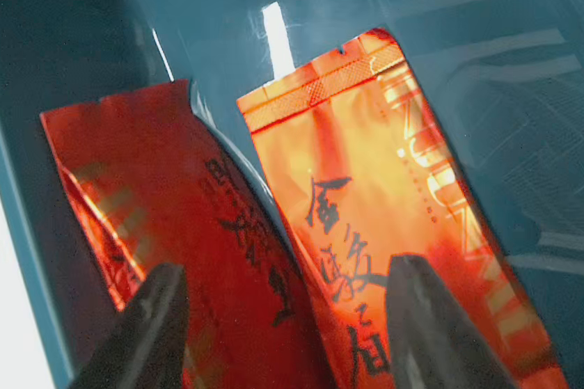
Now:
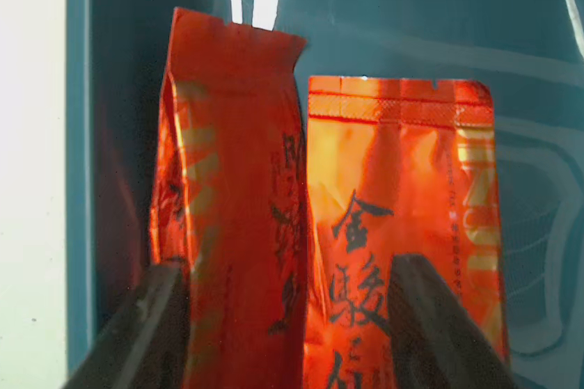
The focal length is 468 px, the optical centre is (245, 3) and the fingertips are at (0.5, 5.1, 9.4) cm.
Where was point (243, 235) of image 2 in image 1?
[200, 256]
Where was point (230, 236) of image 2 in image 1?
[187, 263]
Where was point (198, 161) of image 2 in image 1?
[123, 220]
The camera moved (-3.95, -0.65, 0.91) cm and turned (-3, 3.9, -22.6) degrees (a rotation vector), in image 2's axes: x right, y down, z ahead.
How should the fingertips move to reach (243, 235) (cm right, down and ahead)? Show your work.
In image 1: (200, 256)
Lens distortion: small
Corrected for the turn = (200, 256) rotated by (3, -3.9, 22.6) degrees = (81, 187)
Parallax in x = 81 - 243 = -162 px
Pixels from centre = 81 - 245 = -164 px
Depth = (focal length × move right - pixels from centre × move ahead) / parallax = (468 × (-3.95) - (-164) × 0.91) / (-162) = (-1848.6 - (-149.24)) / (-162) = -1699.36 / (-162) = 10.5 cm
Right of the camera ≈ -0.1 cm
Down from the camera ≈ 4.9 cm
From the fingertips = (right, down, depth) - fingertips = (-0.1, 4.9, 10.5) - (0.5, 5.1, 9.4) = (-0.6, -0.2, 1.1) cm
Between the fingers? maybe
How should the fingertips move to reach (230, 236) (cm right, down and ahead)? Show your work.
In image 1: (187, 263)
Lens distortion: small
Corrected for the turn = (187, 263) rotated by (3, -3.9, 22.6) degrees = (67, 189)
Parallax in x = 67 - 230 = -163 px
Pixels from centre = 67 - 245 = -178 px
Depth = (focal length × move right - pixels from centre × move ahead) / parallax = (468 × (-3.95) - (-178) × 0.91) / (-163) = (-1848.6 - (-161.98)) / (-163) = -1686.62 / (-163) = 10.3 cm
Right of the camera ≈ -0.4 cm
Down from the camera ≈ 4.8 cm
From the fingertips = (right, down, depth) - fingertips = (-0.4, 4.8, 10.3) - (0.5, 5.1, 9.4) = (-0.9, -0.3, 0.9) cm
Between the fingers? maybe
